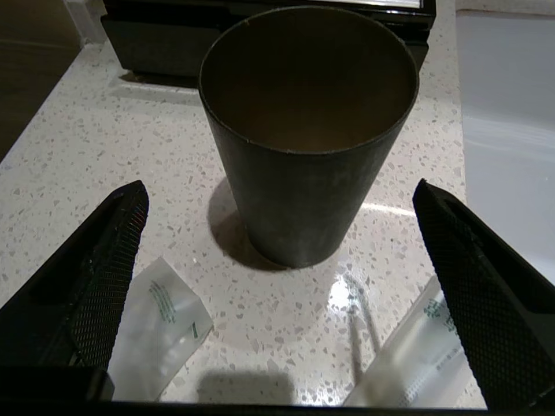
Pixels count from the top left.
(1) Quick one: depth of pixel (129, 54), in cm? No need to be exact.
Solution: about 27 centimeters
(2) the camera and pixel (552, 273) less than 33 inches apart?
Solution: yes
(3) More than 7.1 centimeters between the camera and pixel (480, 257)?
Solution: yes
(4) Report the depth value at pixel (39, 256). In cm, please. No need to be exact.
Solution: about 21 centimeters
